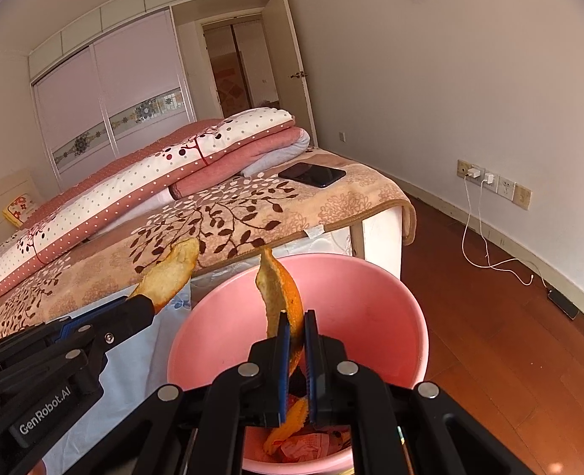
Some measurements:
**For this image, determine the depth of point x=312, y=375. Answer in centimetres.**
That's 7.4 centimetres.

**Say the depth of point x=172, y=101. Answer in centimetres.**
It's 207.6 centimetres away.

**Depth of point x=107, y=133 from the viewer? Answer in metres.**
Roughly 1.984 metres.

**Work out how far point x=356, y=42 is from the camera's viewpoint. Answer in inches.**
Its depth is about 53.2 inches.

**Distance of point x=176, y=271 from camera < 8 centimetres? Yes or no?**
no

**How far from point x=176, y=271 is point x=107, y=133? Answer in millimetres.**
About 2786 millimetres apart.

